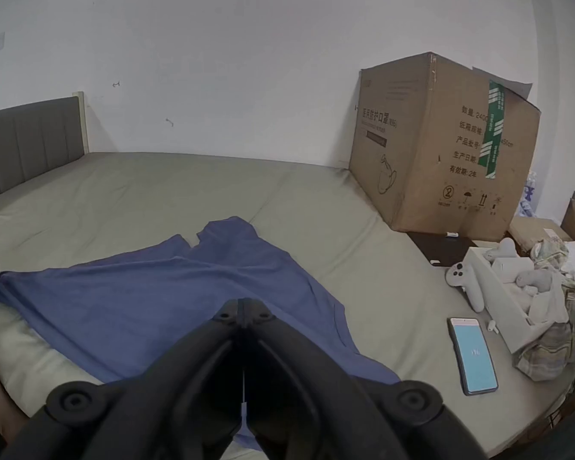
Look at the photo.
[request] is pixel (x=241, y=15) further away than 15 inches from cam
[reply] Yes.
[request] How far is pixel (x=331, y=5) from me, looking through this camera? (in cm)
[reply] Approximately 79.8 centimeters.
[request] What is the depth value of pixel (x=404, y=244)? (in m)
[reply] Approximately 0.628 meters.
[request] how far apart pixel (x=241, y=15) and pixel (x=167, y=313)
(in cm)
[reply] Approximately 121.5 centimeters.
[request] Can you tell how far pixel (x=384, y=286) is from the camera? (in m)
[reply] Approximately 0.473 meters.
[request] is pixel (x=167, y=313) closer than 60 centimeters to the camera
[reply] Yes.
